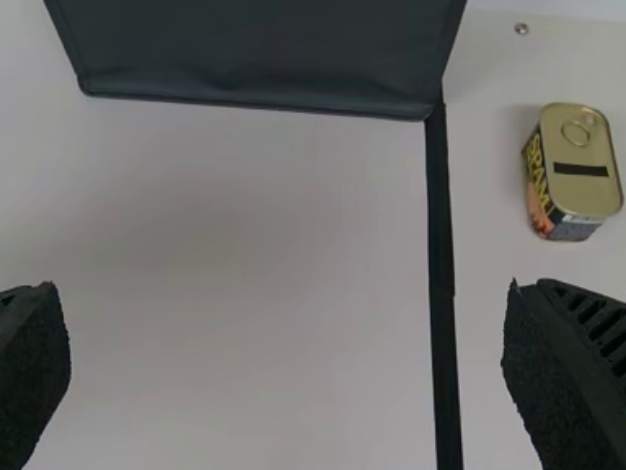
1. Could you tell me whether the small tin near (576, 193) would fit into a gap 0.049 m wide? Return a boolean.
False
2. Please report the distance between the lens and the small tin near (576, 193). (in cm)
About 46 cm
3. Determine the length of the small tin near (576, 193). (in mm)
About 106 mm
